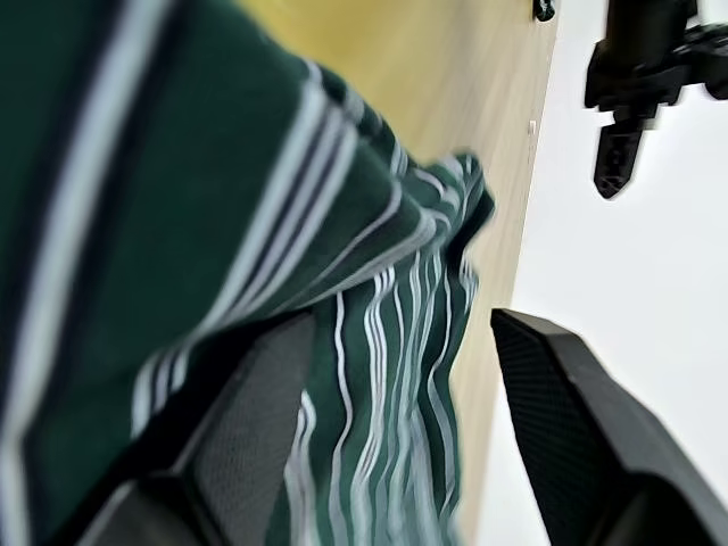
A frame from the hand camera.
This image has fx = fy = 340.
distance from camera to the surface at (231, 372)?
64 mm
Compute the norm of the vector from the surface at (309, 199) to the surface at (142, 254).
37 mm
Does the camera see the surface at (191, 350) at a greater distance than the surface at (652, 85)? (yes/no)
no
